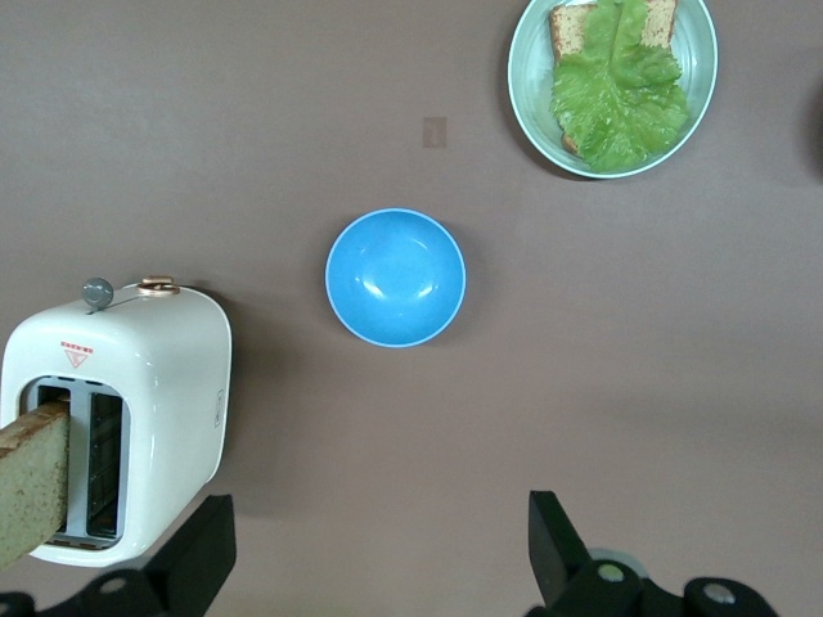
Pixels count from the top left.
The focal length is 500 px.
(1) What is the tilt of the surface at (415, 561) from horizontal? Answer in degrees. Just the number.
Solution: 0
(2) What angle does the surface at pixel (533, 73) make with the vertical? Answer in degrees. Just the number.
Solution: 86
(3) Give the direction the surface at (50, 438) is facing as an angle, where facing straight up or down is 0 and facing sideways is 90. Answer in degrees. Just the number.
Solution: 86
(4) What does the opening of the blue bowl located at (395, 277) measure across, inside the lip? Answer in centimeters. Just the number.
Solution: 12.4
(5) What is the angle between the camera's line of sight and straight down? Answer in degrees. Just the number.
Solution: 11
